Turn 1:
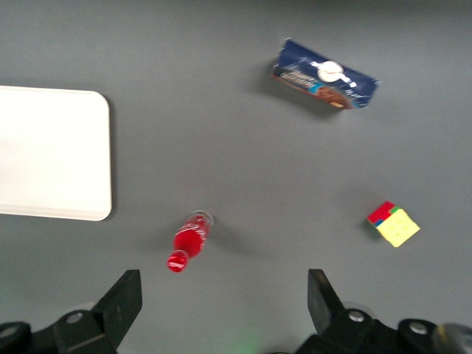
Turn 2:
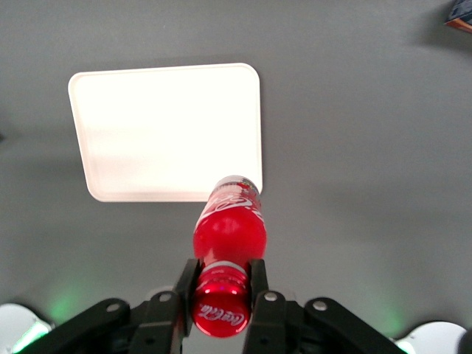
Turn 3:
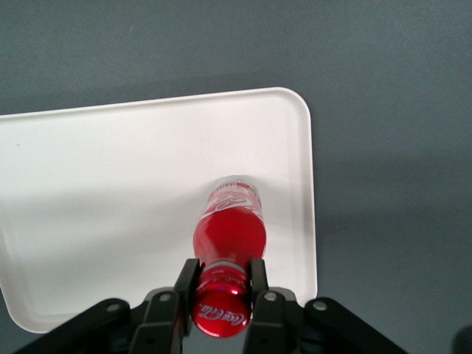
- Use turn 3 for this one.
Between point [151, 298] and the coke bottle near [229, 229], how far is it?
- 8.4cm.
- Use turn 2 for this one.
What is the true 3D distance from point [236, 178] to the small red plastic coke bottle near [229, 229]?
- 12.3cm.
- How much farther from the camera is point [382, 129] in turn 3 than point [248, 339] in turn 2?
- 22.9cm.
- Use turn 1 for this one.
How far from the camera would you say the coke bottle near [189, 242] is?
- 47.8cm.
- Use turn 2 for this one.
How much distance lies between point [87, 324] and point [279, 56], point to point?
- 51.3cm.
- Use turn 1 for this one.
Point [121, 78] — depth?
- 55.4cm.
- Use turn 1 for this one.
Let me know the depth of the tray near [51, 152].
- 58.5cm.
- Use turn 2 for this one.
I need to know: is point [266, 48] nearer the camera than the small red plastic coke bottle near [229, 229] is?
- No.
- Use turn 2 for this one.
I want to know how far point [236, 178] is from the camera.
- 30.3cm.
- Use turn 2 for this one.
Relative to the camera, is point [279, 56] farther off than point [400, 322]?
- No.
